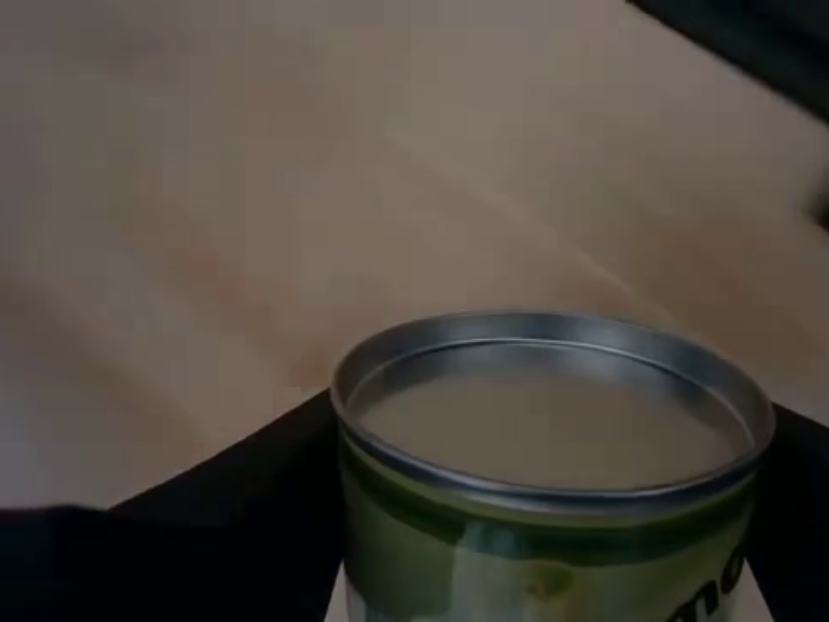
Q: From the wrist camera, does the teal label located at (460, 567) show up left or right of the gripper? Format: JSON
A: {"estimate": "left"}
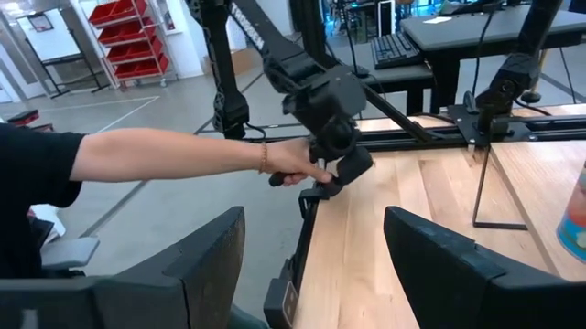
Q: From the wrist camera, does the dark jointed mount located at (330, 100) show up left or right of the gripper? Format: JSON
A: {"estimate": "right"}
